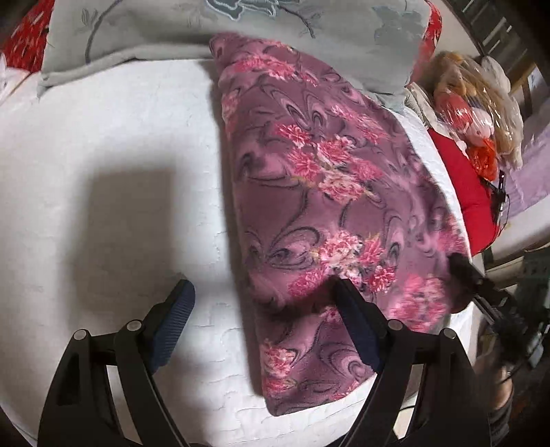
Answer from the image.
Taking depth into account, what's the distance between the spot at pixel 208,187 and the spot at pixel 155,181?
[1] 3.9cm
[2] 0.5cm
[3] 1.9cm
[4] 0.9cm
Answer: 1
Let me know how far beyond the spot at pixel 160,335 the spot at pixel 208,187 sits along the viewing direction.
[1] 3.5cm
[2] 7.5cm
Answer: 2
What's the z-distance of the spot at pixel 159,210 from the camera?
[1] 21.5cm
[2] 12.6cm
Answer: 2
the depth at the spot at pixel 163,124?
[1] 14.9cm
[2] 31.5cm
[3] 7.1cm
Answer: 1
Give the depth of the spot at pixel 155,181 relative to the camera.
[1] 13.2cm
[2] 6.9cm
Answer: 1
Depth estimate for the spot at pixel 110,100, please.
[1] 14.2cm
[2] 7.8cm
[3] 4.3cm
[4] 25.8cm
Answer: 1
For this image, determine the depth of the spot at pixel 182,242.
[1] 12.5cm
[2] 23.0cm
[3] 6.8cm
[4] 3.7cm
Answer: 1
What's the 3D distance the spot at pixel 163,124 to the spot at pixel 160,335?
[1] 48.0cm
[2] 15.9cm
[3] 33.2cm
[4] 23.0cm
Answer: 2
